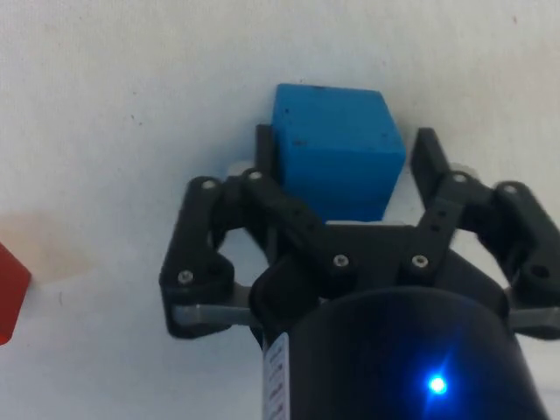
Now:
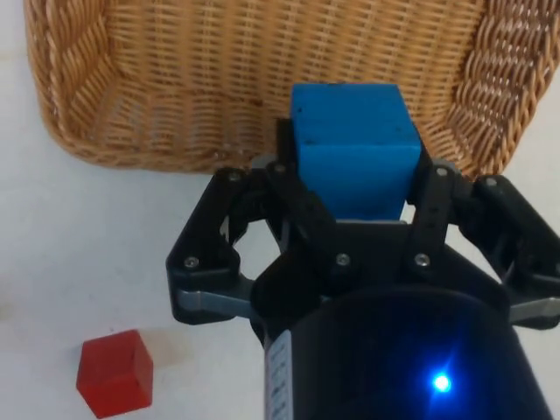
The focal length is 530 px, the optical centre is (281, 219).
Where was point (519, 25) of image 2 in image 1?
out of view
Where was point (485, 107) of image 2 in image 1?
out of view
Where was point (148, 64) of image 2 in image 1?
out of view
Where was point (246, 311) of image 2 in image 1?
on the gripper
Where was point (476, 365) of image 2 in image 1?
on the gripper
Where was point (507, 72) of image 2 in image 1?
out of view
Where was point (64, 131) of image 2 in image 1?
out of view
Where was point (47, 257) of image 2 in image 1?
out of view
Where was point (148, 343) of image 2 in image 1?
[6, 243]
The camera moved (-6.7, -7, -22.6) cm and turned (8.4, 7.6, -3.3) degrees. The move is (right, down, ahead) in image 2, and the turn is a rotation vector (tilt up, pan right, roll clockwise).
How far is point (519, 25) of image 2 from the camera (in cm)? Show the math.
In image 1: out of view, so can't triangulate
Depth ≈ 33.3 cm
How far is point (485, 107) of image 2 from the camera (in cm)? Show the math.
In image 1: out of view, so can't triangulate
Depth ≈ 36.1 cm
